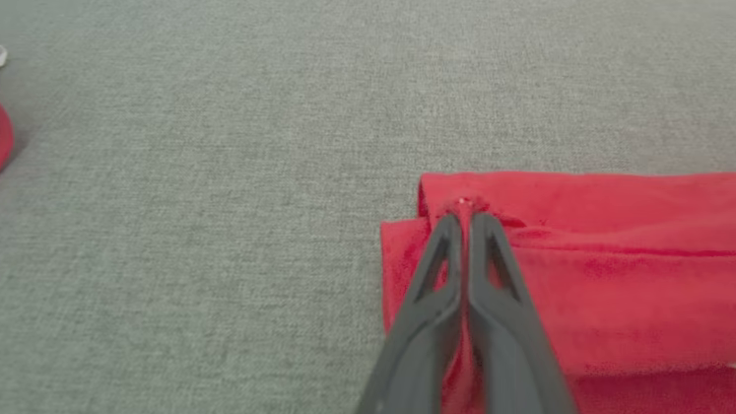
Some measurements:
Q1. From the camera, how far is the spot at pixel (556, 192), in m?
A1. 0.155 meters

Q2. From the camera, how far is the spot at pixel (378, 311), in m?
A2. 0.144 meters

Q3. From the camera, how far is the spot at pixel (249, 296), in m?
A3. 0.152 meters

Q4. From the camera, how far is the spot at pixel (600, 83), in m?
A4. 0.209 meters

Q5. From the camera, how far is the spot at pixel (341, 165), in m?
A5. 0.182 meters

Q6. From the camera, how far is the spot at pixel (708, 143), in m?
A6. 0.176 meters

